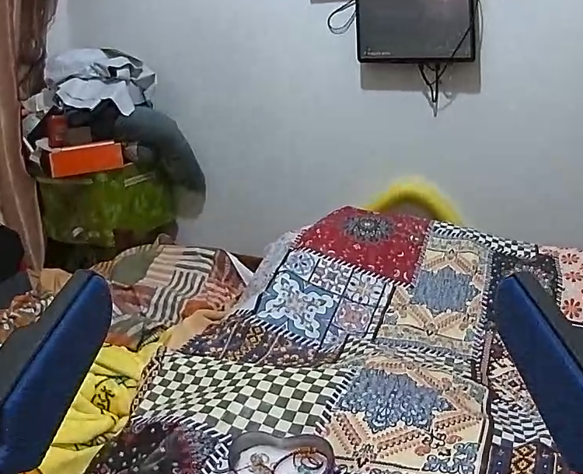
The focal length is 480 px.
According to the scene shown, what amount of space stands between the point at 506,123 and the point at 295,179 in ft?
2.657

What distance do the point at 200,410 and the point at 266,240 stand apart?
1475 millimetres

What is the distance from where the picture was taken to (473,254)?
917 millimetres

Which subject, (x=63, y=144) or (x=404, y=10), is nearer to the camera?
(x=404, y=10)

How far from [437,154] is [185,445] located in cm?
134.6

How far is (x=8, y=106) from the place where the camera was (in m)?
1.737

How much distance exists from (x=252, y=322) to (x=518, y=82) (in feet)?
3.802

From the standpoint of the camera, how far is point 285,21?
162.9 cm

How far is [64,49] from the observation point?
2.094 m

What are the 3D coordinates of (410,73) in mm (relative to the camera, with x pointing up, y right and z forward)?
(541, 401, 1511)

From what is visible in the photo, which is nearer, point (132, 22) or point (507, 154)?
point (507, 154)

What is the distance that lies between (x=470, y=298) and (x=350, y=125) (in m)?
0.992

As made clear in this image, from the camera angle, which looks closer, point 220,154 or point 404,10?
point 404,10

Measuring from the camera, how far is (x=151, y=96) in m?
1.969

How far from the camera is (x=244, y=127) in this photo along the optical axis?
1.847 meters

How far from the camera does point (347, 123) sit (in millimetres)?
1667

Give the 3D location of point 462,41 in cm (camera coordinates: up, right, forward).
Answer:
(59.1, 53.5, 133.3)

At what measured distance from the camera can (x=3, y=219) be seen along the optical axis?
1.752 meters

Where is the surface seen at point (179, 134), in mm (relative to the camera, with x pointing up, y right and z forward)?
(396, -444, 1839)

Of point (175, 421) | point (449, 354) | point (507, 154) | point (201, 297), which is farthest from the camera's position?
point (507, 154)

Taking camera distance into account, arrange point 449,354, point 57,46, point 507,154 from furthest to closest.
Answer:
point 57,46 → point 507,154 → point 449,354

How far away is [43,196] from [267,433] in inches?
67.22

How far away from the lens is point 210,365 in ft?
2.080
